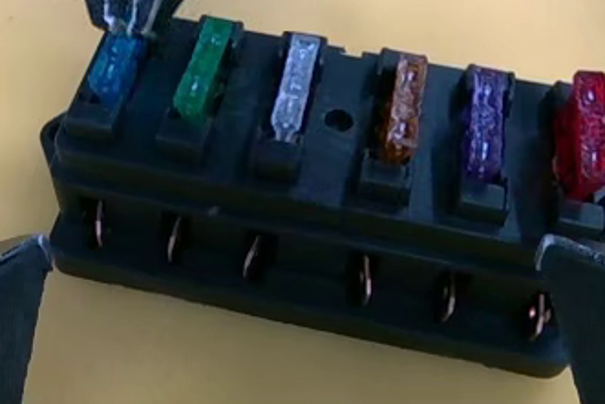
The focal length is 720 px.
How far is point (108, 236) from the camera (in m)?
0.13
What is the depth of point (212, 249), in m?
0.13
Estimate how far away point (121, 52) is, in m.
0.12
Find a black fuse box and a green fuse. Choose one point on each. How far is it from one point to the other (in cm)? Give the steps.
Black fuse box: pixel (307, 233), depth ~ 11.6 cm
Green fuse: pixel (194, 97), depth ~ 11.6 cm
Difference across the image ~ 2.8 cm
Depth difference = 11.6 - 11.6 = 0.0 cm
Distance = sqrt(difference across the image**2 + depth difference**2) = sqrt(2.8**2 + 0.0**2) = 2.8 cm
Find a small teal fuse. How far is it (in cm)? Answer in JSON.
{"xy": [121, 52], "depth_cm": 12.0}
